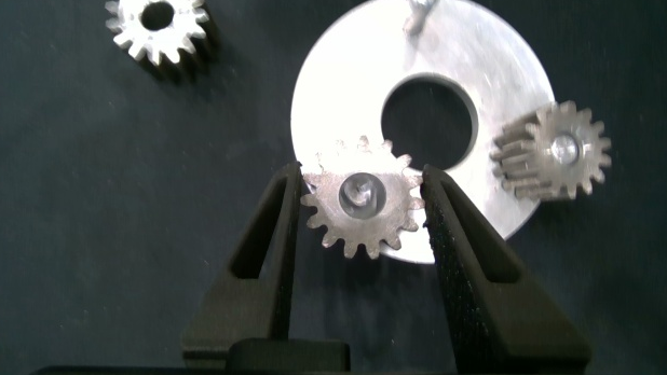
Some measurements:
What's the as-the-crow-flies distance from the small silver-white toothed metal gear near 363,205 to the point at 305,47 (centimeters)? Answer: 10.1 centimeters.
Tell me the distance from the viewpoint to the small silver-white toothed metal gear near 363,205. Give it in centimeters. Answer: 11.7 centimeters.
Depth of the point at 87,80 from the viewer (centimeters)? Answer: 16.5 centimeters.
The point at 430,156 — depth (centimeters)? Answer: 17.9 centimeters.
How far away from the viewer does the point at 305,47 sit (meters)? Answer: 0.177 meters.
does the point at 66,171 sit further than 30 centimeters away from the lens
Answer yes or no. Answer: No.
